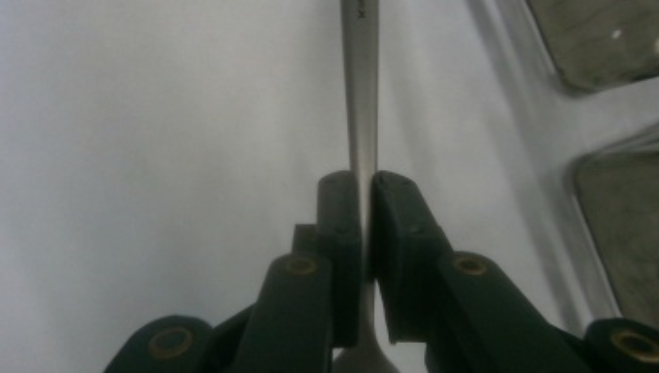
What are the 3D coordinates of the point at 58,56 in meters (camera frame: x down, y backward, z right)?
(-0.050, -0.145, -0.103)

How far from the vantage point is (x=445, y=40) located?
0.519 feet

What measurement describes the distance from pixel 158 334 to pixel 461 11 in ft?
0.522

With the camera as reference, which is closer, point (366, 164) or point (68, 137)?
point (366, 164)

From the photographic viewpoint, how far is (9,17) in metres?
0.144

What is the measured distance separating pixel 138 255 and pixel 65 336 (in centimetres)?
4.2

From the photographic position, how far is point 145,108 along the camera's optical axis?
5.86 inches

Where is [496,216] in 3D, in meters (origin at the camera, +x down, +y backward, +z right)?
(0.012, -0.163, 0.070)

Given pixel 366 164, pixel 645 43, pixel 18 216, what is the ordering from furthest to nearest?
pixel 18 216 > pixel 645 43 > pixel 366 164

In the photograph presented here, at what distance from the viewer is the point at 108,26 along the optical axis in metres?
0.147

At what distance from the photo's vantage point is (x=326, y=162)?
0.512 ft

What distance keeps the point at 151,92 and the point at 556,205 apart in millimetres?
171

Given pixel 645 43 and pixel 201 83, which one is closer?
pixel 645 43

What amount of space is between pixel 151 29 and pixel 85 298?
10.7cm

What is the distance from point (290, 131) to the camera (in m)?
0.154

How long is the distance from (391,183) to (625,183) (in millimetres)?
104

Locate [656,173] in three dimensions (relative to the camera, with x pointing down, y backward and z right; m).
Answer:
(-0.004, -0.126, 0.107)

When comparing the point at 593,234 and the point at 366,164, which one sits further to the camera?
the point at 593,234

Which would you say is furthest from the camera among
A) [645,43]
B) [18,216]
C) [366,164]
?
[18,216]

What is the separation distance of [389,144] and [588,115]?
0.286ft

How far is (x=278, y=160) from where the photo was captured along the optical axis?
0.154 meters

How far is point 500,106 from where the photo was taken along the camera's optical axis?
6.35 inches

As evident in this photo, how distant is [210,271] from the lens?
15.4 cm
